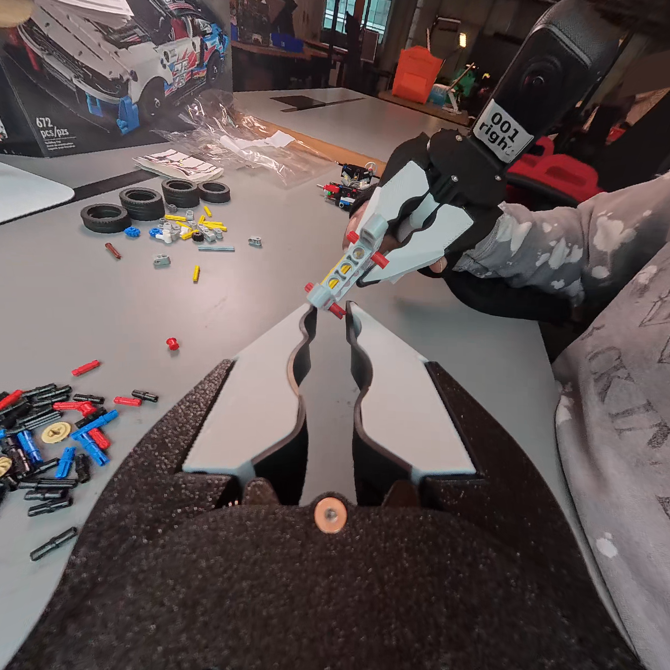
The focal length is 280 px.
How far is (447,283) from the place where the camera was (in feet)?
1.245

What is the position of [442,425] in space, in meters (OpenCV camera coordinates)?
(0.028, 0.024, 0.074)

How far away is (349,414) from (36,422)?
0.645 ft

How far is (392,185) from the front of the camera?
0.194 metres

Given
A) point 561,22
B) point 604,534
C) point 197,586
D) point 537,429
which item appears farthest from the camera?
point 537,429

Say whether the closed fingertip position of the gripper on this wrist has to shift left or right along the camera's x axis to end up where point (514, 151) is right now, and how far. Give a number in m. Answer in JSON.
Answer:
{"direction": "right", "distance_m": 0.133}

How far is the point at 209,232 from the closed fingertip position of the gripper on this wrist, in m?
0.263

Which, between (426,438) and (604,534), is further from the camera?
(604,534)

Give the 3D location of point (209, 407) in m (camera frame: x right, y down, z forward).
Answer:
(-0.035, 0.020, 0.078)

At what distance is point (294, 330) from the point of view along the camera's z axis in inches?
4.36

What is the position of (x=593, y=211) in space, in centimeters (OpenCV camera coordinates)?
(28.8, -13.7, 31.3)

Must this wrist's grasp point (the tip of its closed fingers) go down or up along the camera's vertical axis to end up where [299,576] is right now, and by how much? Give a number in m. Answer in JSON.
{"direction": "down", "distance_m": 0.053}

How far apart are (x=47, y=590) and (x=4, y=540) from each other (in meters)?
0.034

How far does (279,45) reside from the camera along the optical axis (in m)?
2.765

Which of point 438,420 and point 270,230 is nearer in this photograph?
point 438,420

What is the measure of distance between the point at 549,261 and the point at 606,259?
0.050 metres

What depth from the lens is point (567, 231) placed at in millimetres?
312

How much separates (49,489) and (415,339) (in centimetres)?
28.8

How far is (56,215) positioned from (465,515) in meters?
0.451

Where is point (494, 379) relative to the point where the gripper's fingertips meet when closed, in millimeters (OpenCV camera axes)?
(158, 59, 126)

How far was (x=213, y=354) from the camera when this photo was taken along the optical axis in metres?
0.232

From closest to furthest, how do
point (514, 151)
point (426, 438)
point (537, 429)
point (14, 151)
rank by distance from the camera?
point (426, 438) < point (514, 151) < point (537, 429) < point (14, 151)

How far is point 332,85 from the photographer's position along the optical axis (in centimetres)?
389.4

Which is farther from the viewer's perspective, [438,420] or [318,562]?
[438,420]

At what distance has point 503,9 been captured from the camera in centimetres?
412.1

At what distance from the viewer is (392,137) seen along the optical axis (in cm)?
83.4

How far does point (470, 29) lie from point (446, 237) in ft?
20.995
